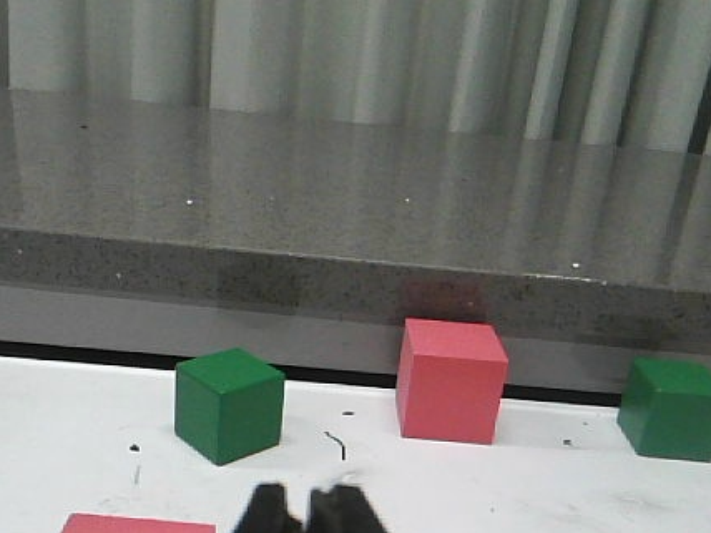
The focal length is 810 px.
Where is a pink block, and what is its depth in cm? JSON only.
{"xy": [454, 362], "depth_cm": 50.5}
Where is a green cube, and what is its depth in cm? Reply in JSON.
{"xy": [228, 394], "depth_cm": 46.2}
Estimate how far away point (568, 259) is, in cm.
59.9
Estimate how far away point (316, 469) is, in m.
0.487
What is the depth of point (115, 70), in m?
1.142
